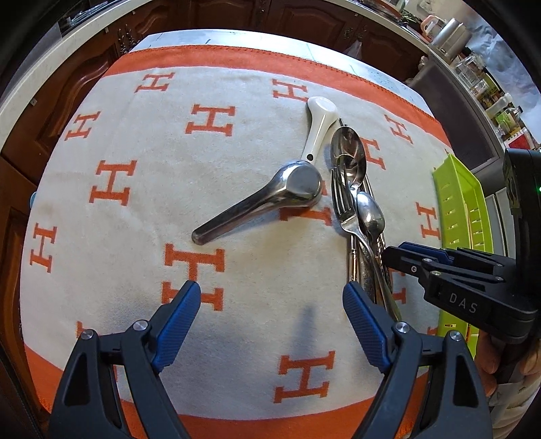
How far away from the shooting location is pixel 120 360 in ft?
0.18

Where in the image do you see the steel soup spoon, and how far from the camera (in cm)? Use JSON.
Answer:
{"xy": [270, 196], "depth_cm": 14.3}

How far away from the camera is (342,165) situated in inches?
7.14

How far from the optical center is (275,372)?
13.1 centimetres

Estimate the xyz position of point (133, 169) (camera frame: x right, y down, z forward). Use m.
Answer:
(-0.121, -0.053, 0.152)

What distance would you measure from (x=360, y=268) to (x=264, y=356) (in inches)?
4.20

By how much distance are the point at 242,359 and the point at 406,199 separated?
0.24 meters

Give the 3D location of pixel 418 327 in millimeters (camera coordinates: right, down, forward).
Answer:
(163, 108, 165)

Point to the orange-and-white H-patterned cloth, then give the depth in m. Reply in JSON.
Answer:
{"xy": [135, 209], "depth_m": 0.144}

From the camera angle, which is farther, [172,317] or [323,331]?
[323,331]

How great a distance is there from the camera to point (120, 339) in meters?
0.06

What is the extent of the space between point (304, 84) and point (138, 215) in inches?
9.91

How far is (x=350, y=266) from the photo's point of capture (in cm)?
16.5

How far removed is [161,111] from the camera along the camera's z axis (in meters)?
0.17

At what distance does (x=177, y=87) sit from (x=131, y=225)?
171 mm

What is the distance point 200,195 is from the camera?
158mm

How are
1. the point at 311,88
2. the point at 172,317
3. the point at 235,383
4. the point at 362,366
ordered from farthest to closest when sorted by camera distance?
the point at 311,88
the point at 362,366
the point at 235,383
the point at 172,317

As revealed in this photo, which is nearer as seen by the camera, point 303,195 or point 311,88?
point 303,195

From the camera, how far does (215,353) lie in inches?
5.04

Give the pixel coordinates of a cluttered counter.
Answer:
[473,68]
